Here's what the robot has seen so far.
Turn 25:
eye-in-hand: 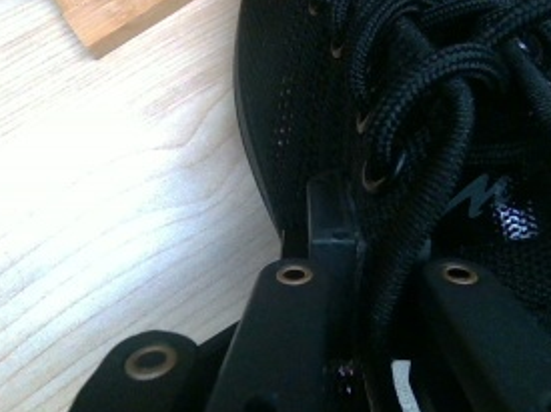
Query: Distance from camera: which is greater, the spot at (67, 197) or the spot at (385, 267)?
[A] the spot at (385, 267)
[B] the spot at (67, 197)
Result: [B]
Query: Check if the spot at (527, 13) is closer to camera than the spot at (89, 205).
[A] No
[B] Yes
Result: [B]
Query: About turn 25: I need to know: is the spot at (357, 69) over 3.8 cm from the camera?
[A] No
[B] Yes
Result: [B]
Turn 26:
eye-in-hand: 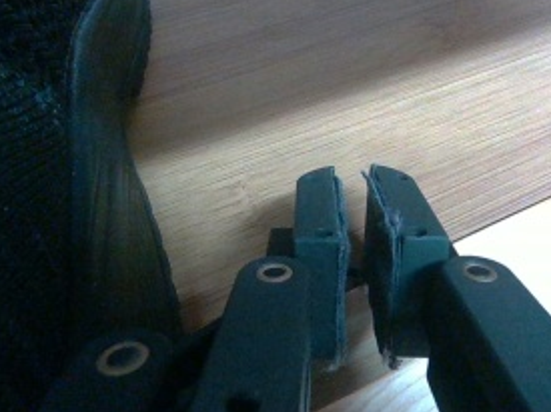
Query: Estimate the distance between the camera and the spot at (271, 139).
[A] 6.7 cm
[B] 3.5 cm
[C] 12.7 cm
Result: [C]
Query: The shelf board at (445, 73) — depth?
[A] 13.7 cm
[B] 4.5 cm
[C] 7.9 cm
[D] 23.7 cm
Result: [A]
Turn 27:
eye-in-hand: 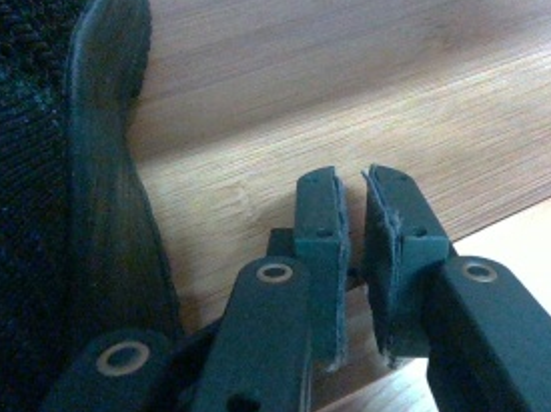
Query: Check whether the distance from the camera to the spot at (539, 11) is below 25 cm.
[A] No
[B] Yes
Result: [B]
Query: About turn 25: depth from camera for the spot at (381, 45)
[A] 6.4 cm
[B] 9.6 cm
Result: [B]
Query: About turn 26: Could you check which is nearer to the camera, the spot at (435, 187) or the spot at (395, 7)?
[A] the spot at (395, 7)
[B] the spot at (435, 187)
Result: [B]
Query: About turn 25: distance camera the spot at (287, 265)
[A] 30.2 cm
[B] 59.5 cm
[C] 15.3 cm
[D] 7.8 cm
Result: [D]
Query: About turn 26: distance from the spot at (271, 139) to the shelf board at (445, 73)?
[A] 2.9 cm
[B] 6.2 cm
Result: [B]
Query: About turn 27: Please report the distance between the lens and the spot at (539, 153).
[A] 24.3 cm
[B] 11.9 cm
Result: [B]
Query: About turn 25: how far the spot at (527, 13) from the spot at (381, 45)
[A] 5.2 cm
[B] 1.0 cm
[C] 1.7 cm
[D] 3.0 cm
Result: [D]
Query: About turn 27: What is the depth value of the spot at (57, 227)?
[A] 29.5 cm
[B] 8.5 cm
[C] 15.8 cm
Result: [B]
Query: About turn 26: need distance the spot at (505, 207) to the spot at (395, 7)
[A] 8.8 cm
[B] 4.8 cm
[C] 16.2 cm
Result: [A]
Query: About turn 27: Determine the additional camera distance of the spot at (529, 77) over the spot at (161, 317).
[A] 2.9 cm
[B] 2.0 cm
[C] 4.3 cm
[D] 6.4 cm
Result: [C]
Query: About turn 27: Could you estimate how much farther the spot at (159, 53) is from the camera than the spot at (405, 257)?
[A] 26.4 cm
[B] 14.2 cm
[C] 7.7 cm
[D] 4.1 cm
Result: [C]
